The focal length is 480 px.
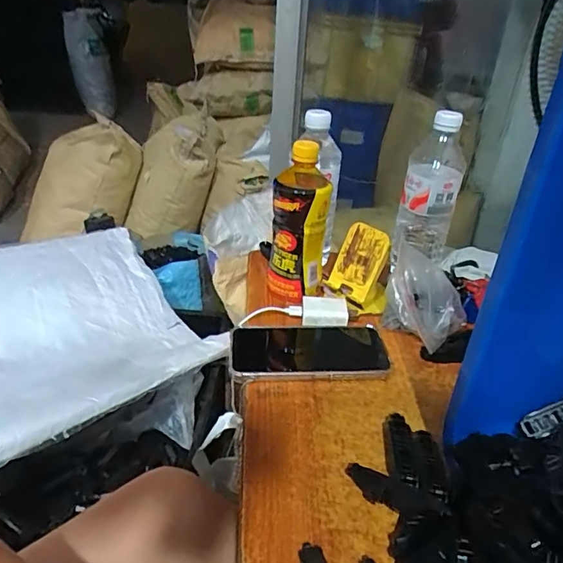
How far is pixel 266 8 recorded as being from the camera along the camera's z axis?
172.5cm

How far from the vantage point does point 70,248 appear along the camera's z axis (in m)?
0.96

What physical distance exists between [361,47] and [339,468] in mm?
1811

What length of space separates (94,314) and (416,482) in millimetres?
692

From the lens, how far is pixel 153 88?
2186 millimetres

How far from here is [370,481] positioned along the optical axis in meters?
0.37

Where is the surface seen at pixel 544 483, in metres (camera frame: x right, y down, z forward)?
(0.182, 0.140, 0.334)

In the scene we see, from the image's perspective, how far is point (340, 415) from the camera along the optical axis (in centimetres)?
45.2

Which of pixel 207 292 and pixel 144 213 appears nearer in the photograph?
pixel 207 292

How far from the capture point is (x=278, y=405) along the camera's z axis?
45.7 cm

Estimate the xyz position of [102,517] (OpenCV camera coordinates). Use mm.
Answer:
(-147, 194, 395)

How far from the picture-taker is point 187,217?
144.9cm

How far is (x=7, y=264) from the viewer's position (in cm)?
87.7

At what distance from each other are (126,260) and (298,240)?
1.850 ft

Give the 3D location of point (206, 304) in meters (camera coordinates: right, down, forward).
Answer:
(-0.181, 0.056, 1.160)

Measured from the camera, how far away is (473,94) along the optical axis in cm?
181.2

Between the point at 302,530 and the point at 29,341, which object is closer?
the point at 302,530

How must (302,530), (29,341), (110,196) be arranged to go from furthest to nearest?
(110,196) → (29,341) → (302,530)

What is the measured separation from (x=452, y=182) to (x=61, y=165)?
1.15 metres

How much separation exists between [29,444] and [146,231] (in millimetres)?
939

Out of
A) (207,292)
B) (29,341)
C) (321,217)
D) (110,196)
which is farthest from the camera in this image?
(110,196)

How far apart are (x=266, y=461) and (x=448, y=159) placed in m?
0.42

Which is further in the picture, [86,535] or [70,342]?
[70,342]
